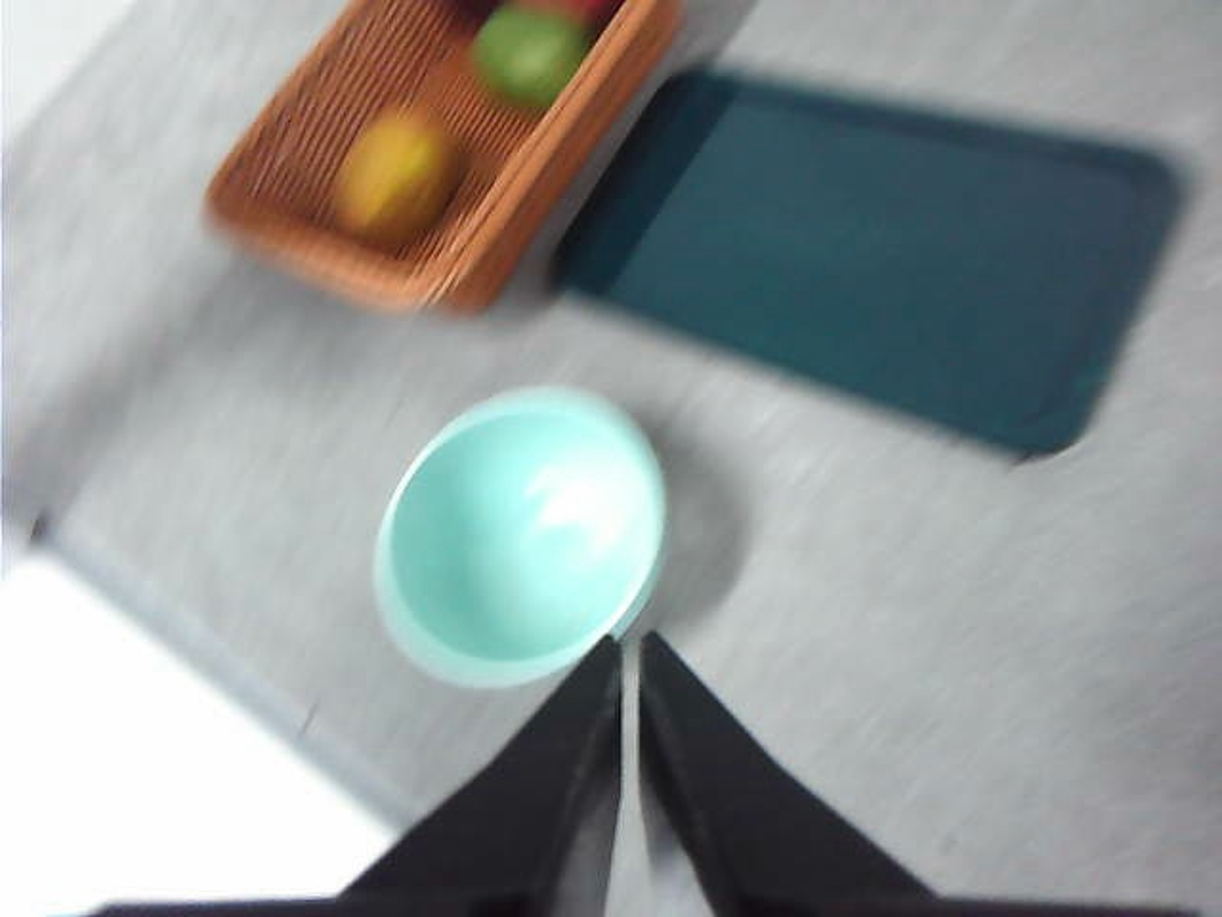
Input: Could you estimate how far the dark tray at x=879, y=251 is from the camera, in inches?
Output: 15.9 inches
